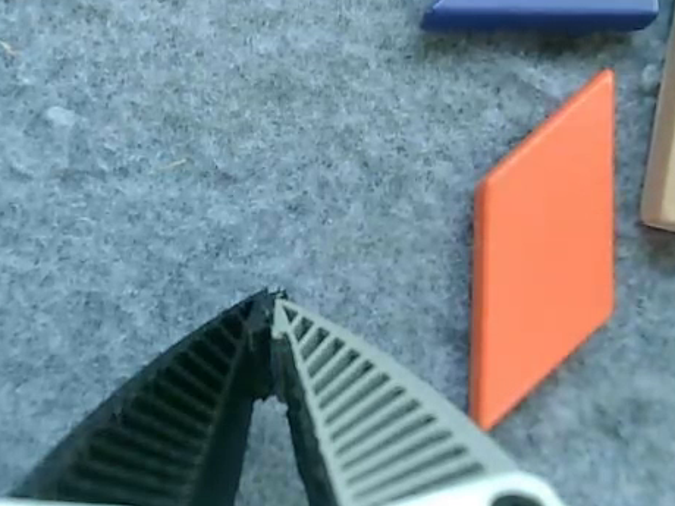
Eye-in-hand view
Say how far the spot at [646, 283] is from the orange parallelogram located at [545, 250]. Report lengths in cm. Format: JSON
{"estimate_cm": 2.6}

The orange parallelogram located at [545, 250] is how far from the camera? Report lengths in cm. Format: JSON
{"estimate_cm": 12.9}

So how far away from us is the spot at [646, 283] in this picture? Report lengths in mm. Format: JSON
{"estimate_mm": 138}

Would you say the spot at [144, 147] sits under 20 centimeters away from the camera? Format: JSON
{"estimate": true}

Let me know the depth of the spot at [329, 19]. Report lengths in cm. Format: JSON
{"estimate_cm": 13.7}

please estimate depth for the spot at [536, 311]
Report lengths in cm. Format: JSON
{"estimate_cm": 12.9}

